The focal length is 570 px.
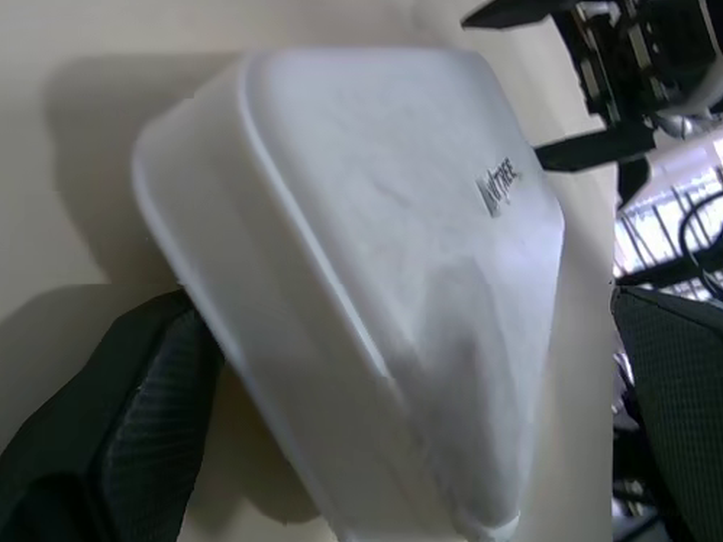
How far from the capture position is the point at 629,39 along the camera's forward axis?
255 mm

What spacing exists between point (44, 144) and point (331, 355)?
57 mm

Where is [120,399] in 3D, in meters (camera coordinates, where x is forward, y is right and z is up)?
(0.065, -0.027, -0.014)

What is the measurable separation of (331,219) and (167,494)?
41 mm

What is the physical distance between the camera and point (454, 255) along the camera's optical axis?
10.5 cm

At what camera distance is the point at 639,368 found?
8.9 centimetres

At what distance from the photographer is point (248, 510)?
0.095 m

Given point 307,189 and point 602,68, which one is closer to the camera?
point 307,189

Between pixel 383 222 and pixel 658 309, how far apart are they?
0.044 metres

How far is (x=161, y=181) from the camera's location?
0.258 feet

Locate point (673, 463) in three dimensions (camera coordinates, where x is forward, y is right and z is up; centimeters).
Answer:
(8.1, 4.5, -2.8)

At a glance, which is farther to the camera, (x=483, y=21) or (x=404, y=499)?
(x=483, y=21)

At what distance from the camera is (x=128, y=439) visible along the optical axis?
2.52 inches

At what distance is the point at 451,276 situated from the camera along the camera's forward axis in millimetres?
100

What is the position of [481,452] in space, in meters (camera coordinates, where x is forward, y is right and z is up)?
(0.081, 0.017, -0.026)

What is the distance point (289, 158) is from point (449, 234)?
4.3 cm

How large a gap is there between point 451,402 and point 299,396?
0.071 ft

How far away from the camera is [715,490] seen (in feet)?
0.234

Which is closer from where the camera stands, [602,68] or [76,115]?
[76,115]

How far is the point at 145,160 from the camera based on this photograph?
0.079 metres

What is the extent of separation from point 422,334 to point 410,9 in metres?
0.218
